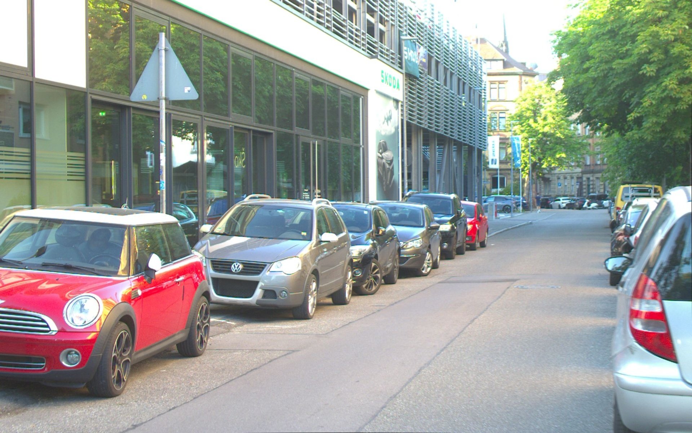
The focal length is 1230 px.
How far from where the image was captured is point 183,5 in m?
21.5

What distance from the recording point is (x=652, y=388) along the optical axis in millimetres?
6243

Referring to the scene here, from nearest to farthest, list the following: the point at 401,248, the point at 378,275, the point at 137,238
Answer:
the point at 137,238, the point at 378,275, the point at 401,248

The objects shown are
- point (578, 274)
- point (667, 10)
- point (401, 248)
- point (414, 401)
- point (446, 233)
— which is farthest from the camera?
point (667, 10)

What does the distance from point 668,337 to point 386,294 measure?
14057 mm

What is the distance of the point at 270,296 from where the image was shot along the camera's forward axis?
601 inches

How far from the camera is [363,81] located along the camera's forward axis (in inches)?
1433

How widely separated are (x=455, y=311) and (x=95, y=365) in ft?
26.7

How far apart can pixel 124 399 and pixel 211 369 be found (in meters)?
1.82

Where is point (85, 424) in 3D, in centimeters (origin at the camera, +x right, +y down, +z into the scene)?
(-184, 150, 879)

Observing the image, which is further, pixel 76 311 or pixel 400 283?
pixel 400 283

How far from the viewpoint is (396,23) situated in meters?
42.8

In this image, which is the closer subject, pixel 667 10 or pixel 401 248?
pixel 401 248

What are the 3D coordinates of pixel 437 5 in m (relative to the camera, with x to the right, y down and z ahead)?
(3.94, -8.56, 51.73)

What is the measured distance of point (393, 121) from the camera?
40.8 metres

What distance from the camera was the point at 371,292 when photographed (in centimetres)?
2008

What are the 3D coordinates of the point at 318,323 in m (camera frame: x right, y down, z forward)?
(-0.32, 1.38, 15.48)

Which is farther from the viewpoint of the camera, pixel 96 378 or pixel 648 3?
pixel 648 3

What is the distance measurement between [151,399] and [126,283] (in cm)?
96

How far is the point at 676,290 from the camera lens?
6.27 m

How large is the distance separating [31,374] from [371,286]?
36.5 feet

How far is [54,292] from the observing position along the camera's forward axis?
31.8 feet

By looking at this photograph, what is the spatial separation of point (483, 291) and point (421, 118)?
103 ft
